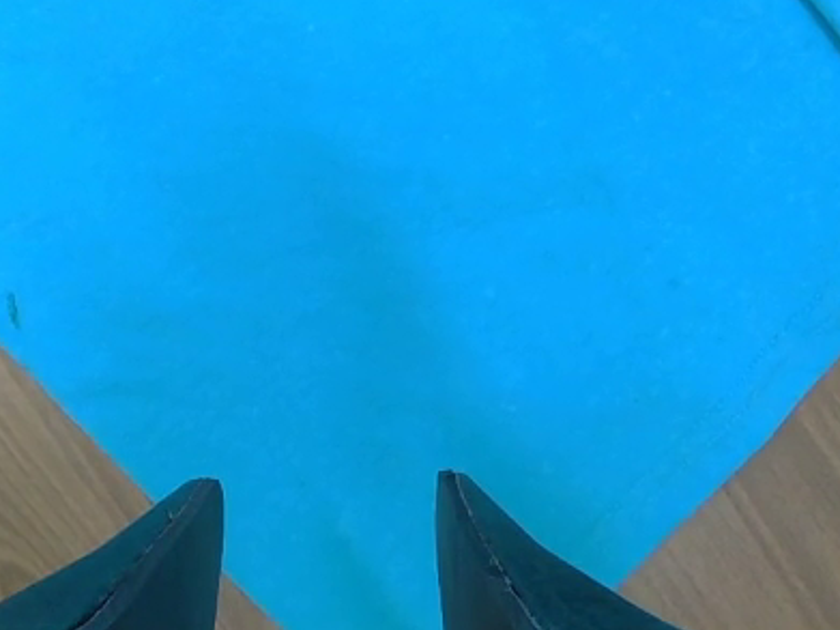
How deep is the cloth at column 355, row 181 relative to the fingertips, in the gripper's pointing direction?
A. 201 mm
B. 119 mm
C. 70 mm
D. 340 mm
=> B
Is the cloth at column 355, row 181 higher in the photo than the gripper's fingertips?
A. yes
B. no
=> A
